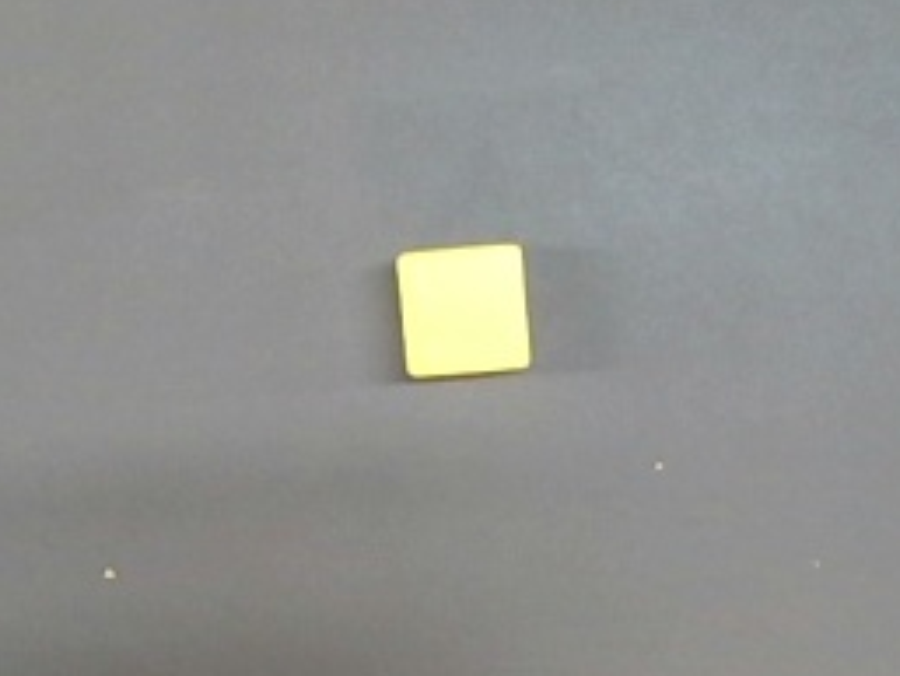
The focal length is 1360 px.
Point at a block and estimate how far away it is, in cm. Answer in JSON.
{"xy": [464, 299], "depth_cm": 53.7}
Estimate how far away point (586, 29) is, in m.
0.560
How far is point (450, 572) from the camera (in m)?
0.594
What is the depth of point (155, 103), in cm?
57.0
